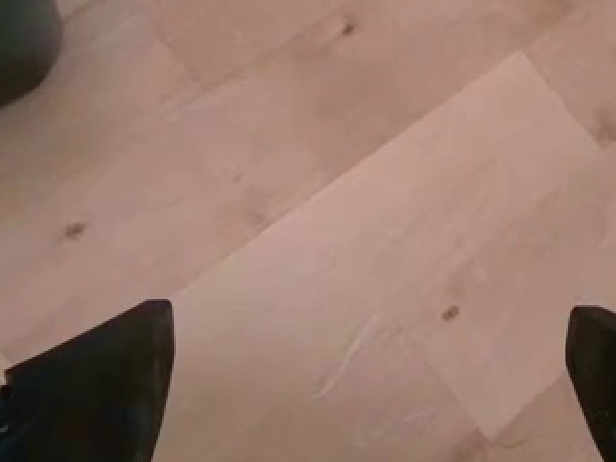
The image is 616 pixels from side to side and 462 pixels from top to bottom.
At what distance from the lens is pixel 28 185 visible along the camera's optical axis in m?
0.195

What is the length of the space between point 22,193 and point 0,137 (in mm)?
19

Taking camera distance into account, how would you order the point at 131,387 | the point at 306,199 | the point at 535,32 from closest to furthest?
the point at 131,387
the point at 306,199
the point at 535,32

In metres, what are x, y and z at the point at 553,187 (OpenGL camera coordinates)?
(0.084, 0.015, -0.220)

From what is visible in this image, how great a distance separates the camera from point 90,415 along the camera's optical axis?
0.255 ft

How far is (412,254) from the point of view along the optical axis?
0.678 feet

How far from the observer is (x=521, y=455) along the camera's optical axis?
19.7 centimetres

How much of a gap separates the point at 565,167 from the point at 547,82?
0.032 metres

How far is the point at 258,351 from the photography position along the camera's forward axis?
193 mm

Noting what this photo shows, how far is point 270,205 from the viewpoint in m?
0.204

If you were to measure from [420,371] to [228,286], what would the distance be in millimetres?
65

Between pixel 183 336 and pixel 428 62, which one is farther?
pixel 428 62

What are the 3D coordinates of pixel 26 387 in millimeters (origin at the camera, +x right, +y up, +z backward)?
(-33, -18, -76)

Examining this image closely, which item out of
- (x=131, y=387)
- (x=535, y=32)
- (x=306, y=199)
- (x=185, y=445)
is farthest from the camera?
(x=535, y=32)

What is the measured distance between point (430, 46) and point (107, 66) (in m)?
0.110

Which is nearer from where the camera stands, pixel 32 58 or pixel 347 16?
pixel 32 58

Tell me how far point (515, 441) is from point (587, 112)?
0.385 feet

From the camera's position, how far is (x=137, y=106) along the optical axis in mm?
206

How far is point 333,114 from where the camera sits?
0.214 meters

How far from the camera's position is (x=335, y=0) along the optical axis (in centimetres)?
22.5

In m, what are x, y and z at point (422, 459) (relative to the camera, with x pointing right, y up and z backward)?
(0.035, -0.069, -0.192)
